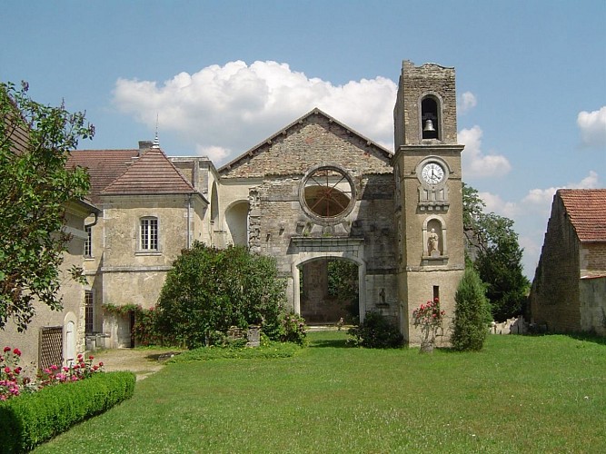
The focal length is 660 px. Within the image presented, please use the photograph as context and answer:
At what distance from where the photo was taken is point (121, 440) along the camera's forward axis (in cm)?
967

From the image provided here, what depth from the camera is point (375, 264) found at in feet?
84.3

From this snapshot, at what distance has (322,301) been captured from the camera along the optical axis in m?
44.6

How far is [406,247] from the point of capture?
75.3 feet

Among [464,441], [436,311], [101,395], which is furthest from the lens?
[436,311]

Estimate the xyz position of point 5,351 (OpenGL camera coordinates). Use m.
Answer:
(-5.16, -2.17, -11.48)

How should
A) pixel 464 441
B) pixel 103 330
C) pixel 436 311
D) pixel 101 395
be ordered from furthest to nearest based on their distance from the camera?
pixel 103 330 → pixel 436 311 → pixel 101 395 → pixel 464 441

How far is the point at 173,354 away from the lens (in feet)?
71.9

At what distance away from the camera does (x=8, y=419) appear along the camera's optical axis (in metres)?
8.62

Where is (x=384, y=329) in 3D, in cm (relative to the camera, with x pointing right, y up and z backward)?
(297, -371, -2400)

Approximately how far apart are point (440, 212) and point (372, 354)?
553 centimetres

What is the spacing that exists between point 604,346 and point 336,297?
24.7 metres

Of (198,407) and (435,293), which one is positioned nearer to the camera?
(198,407)

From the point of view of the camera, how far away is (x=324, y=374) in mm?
16891

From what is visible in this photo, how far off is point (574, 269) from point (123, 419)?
20.3 m

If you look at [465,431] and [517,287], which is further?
[517,287]

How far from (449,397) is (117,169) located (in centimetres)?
2323

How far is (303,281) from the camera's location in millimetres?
44781

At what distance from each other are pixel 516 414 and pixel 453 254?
12003 millimetres

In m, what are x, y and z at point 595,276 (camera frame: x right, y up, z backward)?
(11.03, -1.87, -24.91)

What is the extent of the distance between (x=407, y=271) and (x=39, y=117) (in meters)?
16.6

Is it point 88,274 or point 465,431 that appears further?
point 88,274

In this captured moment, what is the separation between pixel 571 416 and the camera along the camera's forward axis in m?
10.8
